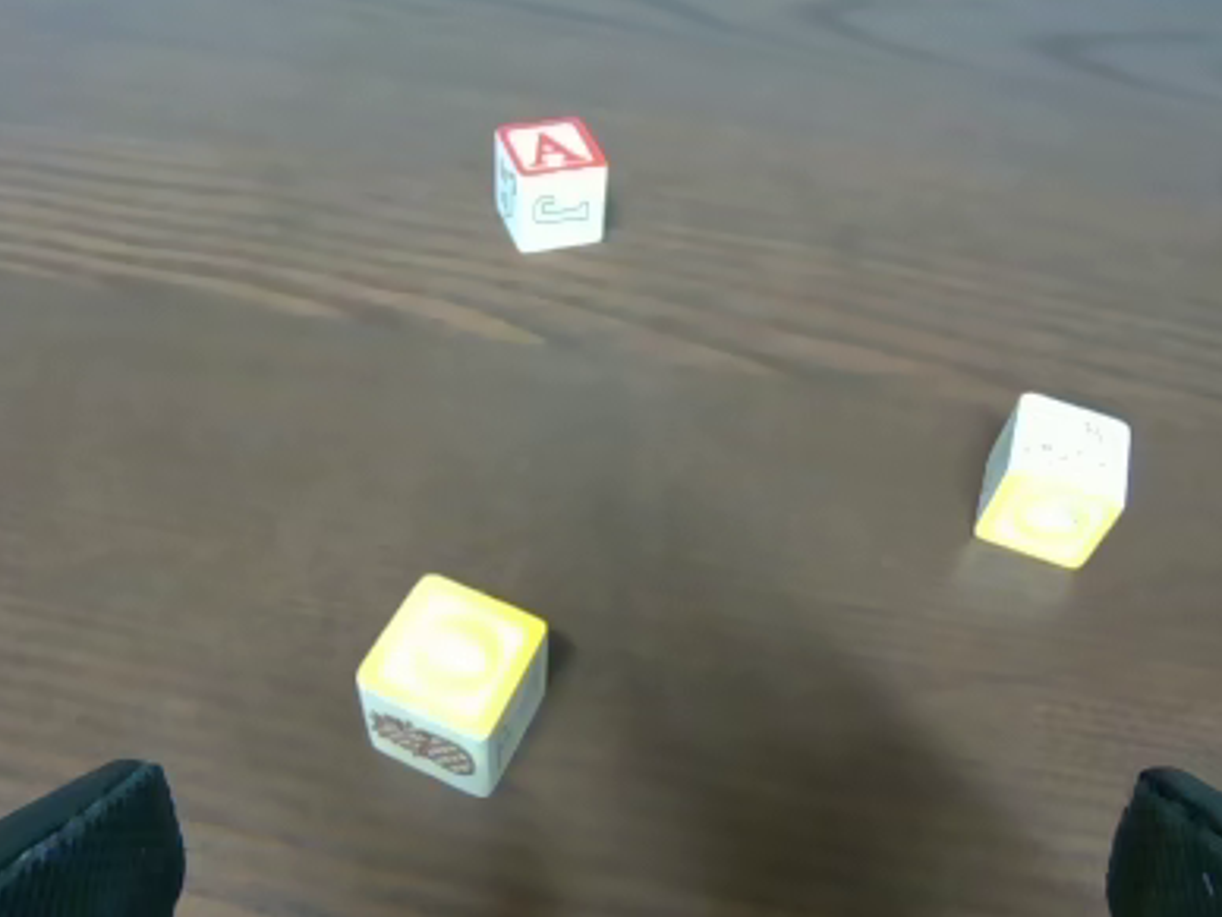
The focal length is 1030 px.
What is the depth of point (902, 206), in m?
0.381
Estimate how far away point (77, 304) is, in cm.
30.8
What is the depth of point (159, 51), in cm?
40.7
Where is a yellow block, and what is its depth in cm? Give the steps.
Location: (458, 682)
Endpoints: (409, 766), (494, 597)
Size in the image = sqrt((494 - 409)^2 + (766 - 597)^2) = 189 px
True size ≈ 4.1 cm
Depth = focal length * true size / size in the image = 1030 * 4.1 / 189 = 22.3 cm
